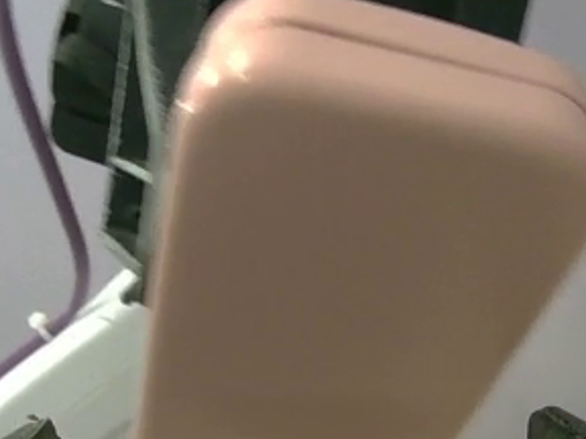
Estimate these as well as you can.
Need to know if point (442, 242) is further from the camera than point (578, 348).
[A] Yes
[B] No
B
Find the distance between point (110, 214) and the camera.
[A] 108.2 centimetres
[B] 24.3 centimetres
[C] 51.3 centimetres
B
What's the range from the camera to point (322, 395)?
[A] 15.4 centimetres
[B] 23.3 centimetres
A
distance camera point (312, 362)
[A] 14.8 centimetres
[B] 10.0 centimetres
A
